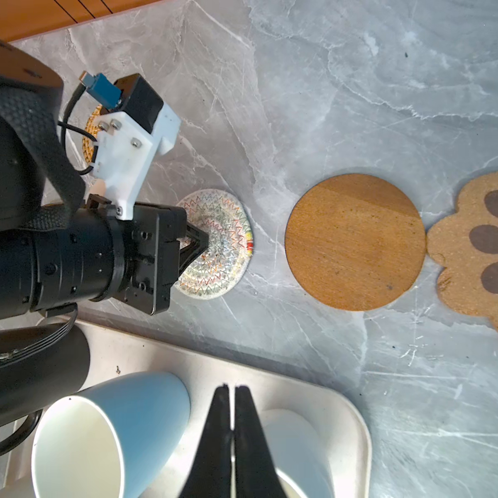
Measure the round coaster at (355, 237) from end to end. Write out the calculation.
True span ≈ 10.8 cm
Opposite edges: (355, 174), (355, 310)
Apparent span = 310 − 174 = 136 px
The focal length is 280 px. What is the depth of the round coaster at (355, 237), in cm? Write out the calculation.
Distance = focal length × true span / apparent span = 280 × 10.8 / 136 = 22.2 cm
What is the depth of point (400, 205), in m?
0.226
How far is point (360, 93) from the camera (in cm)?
26.0
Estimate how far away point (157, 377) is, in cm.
25.7
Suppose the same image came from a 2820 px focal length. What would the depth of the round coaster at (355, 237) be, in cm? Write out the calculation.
Distance = focal length × true span / apparent span = 2820 × 10.8 / 136 = 223.9 cm
